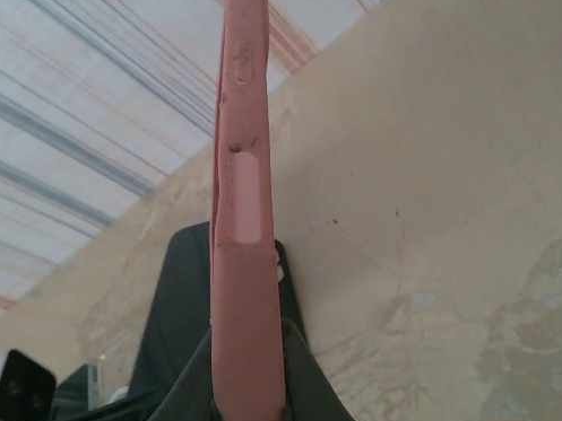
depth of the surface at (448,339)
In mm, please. About 292mm.
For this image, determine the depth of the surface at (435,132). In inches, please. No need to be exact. I'd estimate 14in.
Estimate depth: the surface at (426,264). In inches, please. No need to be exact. 13in from the camera.
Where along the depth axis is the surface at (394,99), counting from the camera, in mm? I'd estimate 400mm.
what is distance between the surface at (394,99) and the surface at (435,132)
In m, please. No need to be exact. They're about 0.06m apart.
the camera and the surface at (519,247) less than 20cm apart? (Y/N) N
